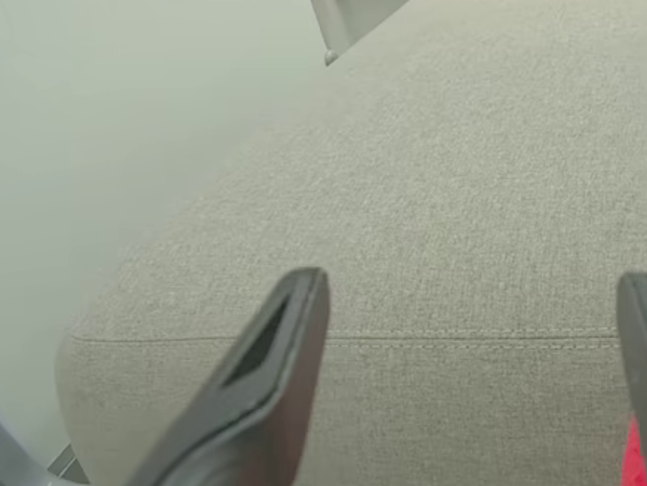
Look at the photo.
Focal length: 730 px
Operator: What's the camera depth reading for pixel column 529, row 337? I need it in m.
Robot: 0.366 m.
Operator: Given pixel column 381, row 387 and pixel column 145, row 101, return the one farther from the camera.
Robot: Pixel column 145, row 101.
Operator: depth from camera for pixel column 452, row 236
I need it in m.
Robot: 0.428 m.
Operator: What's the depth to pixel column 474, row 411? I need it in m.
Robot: 0.378 m.
